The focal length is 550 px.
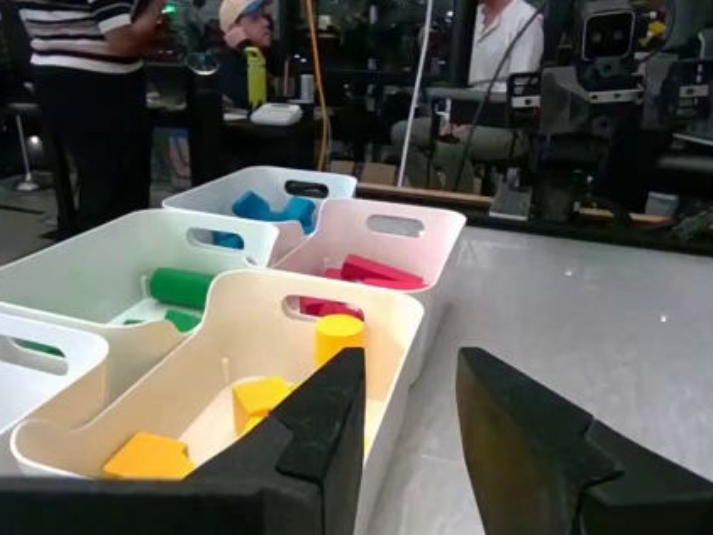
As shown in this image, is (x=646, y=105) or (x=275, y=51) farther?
(x=275, y=51)

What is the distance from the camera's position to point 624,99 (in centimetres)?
53.5

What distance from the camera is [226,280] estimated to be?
0.359 m

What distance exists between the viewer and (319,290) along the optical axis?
0.360m

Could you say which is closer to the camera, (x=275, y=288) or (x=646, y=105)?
(x=275, y=288)

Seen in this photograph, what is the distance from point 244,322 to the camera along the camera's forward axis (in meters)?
0.372

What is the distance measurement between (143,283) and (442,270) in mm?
269

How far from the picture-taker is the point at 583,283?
1.895 feet

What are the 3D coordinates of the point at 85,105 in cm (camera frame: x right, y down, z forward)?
(-75.6, -45.0, 151.6)

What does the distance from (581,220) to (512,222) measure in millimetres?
102

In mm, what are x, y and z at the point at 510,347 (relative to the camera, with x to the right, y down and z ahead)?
(126, 66, 450)

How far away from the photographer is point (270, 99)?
2454 mm

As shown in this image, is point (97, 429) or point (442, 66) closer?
point (97, 429)

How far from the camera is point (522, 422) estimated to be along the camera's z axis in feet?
0.236

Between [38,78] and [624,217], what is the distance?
1.529 meters

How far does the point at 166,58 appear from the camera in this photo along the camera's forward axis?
2.058 metres

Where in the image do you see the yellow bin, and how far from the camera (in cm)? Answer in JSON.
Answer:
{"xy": [205, 400], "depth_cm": 35.2}

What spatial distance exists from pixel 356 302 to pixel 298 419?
0.916ft
